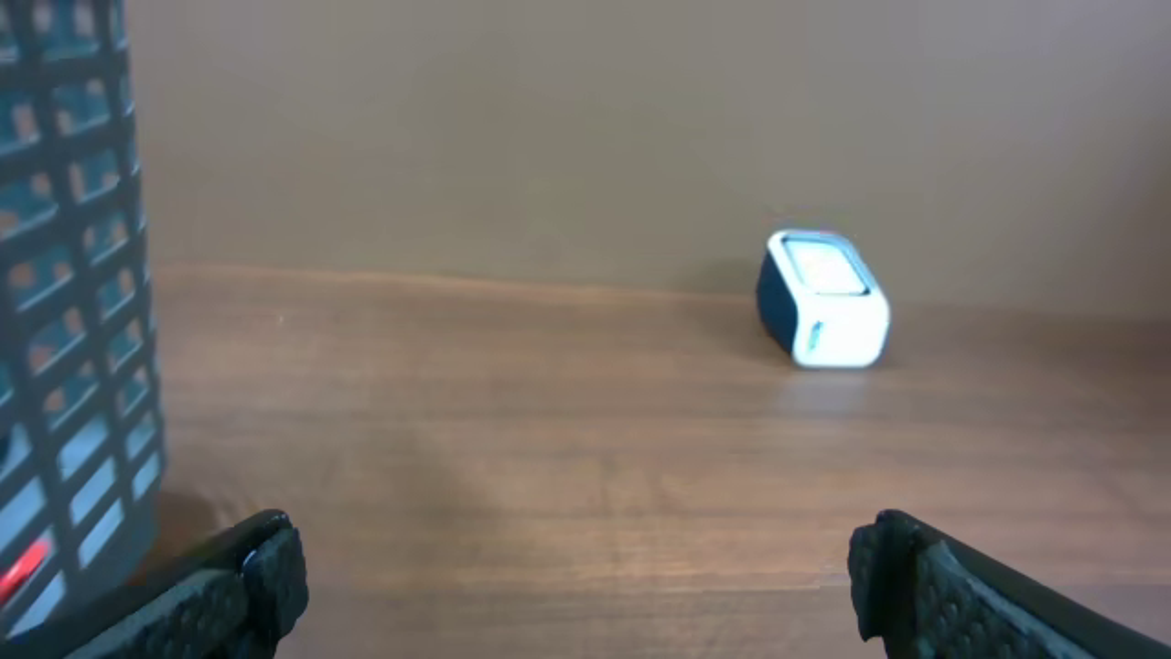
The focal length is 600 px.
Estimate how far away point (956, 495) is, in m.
0.402
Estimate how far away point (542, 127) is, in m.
0.562
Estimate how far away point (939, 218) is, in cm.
65.1
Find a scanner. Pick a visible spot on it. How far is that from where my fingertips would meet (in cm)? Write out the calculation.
Where the fingertips would meet: pixel (581, 541), depth: about 9.5 cm
Scanner: pixel (826, 299), depth: about 52.1 cm
Forward = object depth - fingertip depth = 52.1 - 9.5 = 42.6 cm
Right of the fingertips: about 21.1 cm
Down from the fingertips: about -6.2 cm
Straight-line distance = sqrt(forward^2 + right^2 + down^2) = sqrt(42.6^2 + 21.1^2 + (-6.2)^2) = 47.9 cm
